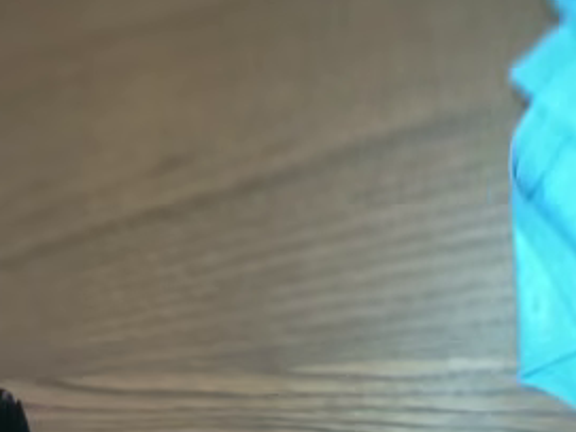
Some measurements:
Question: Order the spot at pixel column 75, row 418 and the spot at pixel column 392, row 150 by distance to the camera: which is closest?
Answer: The spot at pixel column 392, row 150.

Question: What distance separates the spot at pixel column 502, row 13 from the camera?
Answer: 33.5 centimeters.

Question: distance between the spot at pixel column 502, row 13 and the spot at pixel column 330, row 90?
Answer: 9.8 centimeters.

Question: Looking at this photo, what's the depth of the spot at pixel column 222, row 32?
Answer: 40.7 centimeters.

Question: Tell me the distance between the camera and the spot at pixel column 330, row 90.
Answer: 36.9 centimeters.

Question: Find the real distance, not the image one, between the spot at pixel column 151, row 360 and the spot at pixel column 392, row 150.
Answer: 17.2 centimeters.

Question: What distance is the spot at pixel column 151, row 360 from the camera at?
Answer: 38.5 centimeters.

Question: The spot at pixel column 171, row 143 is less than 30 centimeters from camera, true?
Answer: No.

